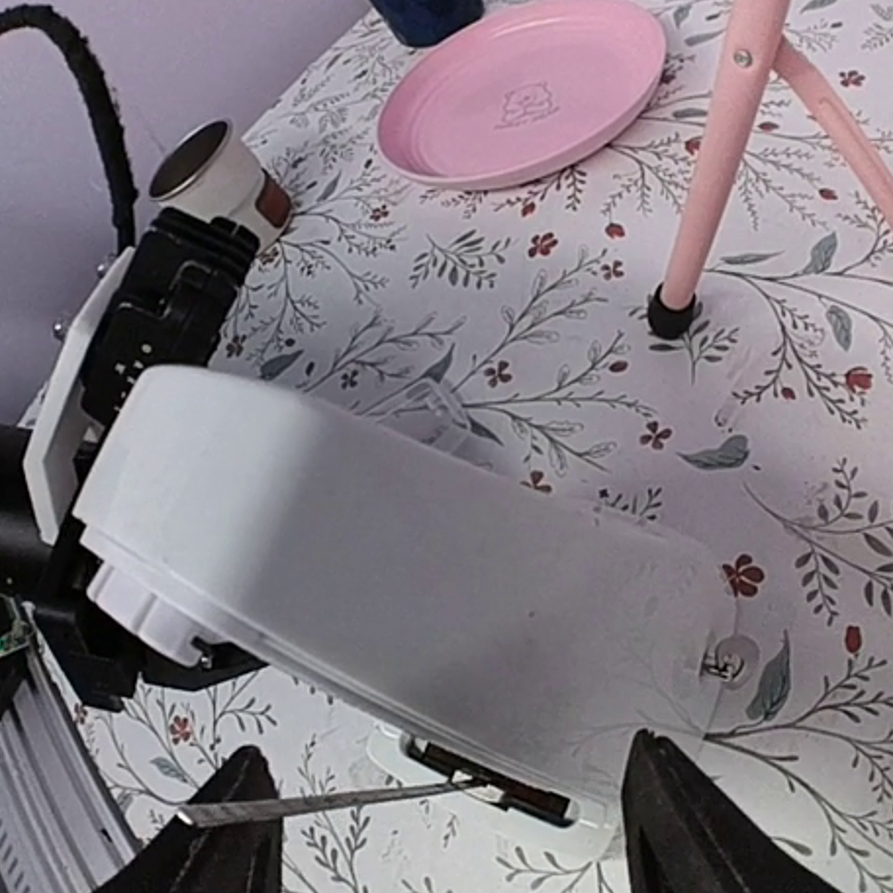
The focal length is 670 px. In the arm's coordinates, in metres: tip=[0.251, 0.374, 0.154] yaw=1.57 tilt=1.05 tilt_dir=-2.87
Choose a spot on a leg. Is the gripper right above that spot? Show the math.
Leg: pixel (743, 38)
Where the gripper would land: (636, 778)
Error right in the image ≈ 0.086 m
Error up in the image ≈ 0.140 m
Image right, in the arm's axes = (cos(yaw), sin(yaw)) = (cos(1.57), sin(1.57)) = (0.001, 1.000)
Image up, in the arm's axes = (-sin(yaw), cos(yaw)) = (-1.000, 0.001)
Move = error right * image right + error up * image up = 0.086 * (0.001, 1.000) + 0.140 * (-1.000, 0.001) = (-0.140, 0.086) m
New position = tip + move = (0.251, 0.374) + (-0.140, 0.086) = (0.111, 0.460) m
Distance to move = sqrt((-0.140)^2 + 0.086^2) = 0.164 m
Lined up (within 0.02 m)? 0.164 >= 0.02, so no
